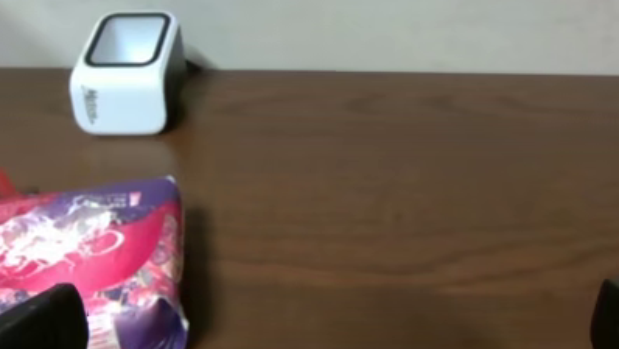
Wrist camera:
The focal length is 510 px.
1. Please compute the straight-line distance between the surface at (543, 141) and the surface at (224, 131).
A. 49.9 centimetres
B. 11.6 centimetres
C. 18.8 centimetres
D. 30.6 centimetres
D
2. Please compute the straight-line distance between the surface at (188, 218) and the surface at (486, 59).
A. 40.0 centimetres
B. 18.3 centimetres
A
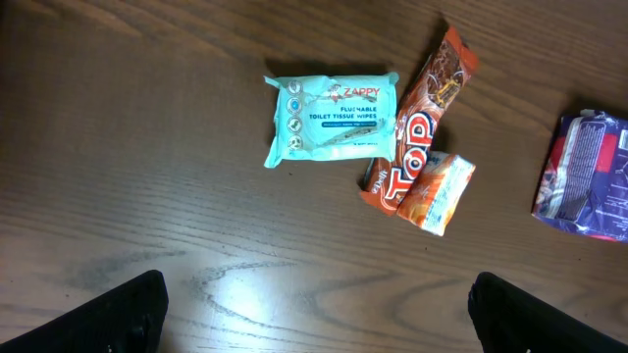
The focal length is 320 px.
3. Please compute the straight-line distance between the small orange packet seen at (437, 191) and the surface at (416, 102).
A. 4.1 centimetres
B. 2.0 centimetres
C. 8.4 centimetres
C
4. Please compute the straight-line distance between the orange Top bar seen at (422, 127) and the teal wipes pack seen at (331, 117).
A. 18.6 centimetres
B. 8.9 centimetres
C. 4.3 centimetres
B
